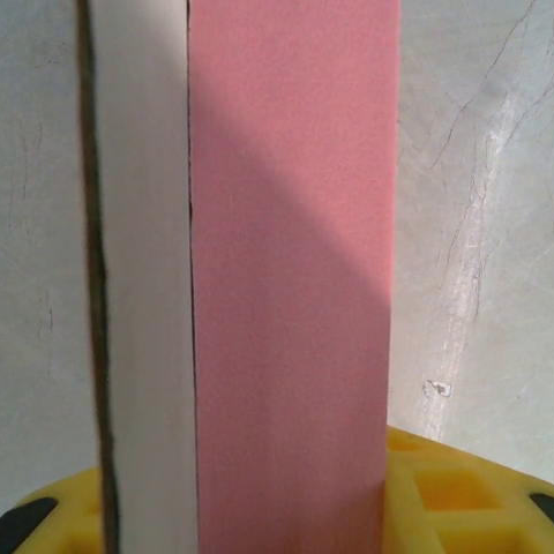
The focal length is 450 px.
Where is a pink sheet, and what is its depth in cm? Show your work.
Position in the image: (294, 77)
Opposite edges: (193, 276), (390, 276)
Apparent size = 390 − 193 = 197 px
Physical size ≈ 2.7 cm
Distance = focal length × physical size ÷ apparent size = 450 × 2.7 ÷ 197 = 6.2 cm
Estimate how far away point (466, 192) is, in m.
0.19
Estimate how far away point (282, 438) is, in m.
0.06
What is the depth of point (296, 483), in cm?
6.4
